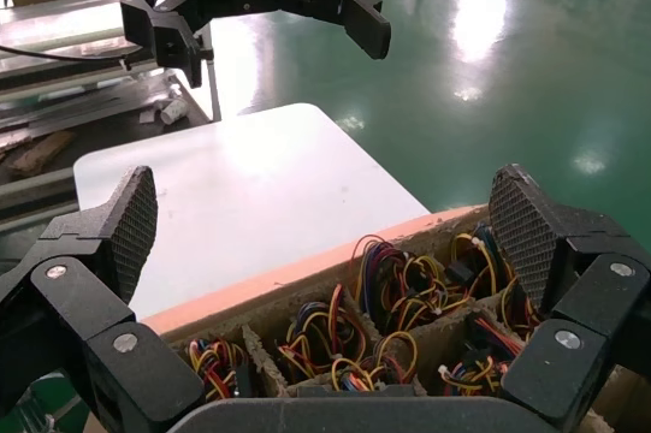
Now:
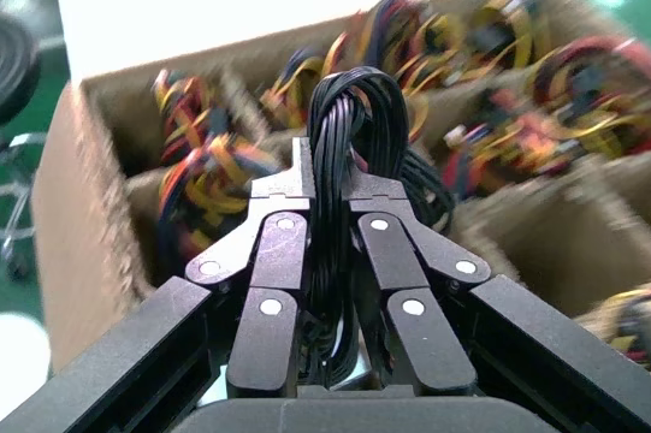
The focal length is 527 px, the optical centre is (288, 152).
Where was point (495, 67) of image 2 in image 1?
[469, 299]
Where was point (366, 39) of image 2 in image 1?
[359, 286]
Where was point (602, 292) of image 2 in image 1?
out of view
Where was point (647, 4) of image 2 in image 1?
[619, 174]
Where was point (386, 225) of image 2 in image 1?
out of view
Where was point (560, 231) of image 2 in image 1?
out of view
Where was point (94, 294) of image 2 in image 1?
out of view
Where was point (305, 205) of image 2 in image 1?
out of view
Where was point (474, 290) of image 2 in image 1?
on the gripper
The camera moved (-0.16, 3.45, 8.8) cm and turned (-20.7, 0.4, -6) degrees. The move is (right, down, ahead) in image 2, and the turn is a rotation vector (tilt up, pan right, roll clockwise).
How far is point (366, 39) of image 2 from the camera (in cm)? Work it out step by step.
Match in image 1: (359, 286)
Lens distortion: small
Without the rotation = (359, 286) rotated by (20.7, -0.4, 6) degrees = (349, 99)
Shift in y = 99 − 39 = 60 px
Pixels from centre = 99 − 152 = -53 px
Depth = (focal length × move down − pixels from centre × move ahead) ÷ shift = (527 × 3.45 − (-53) × 8.8) ÷ 60 = (1818.15 − (-466.4)) ÷ 60 = 2284.55 ÷ 60 = 38.1 cm
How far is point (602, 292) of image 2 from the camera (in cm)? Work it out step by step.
Match in image 1: out of view, so can't triangulate
Depth ≈ 33.0 cm
